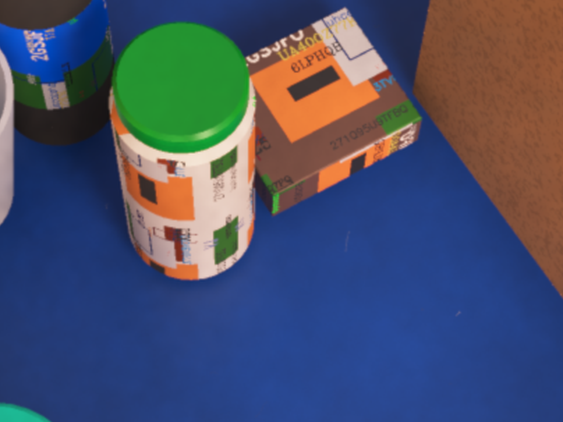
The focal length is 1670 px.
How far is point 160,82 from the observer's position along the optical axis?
2.291 feet

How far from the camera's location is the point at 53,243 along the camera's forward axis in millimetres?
834

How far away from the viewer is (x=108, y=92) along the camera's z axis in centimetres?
84.0

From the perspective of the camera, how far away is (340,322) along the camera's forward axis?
0.82 m

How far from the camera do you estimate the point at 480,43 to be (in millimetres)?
762

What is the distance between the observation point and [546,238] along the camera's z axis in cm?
80.7

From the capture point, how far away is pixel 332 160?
2.711 feet
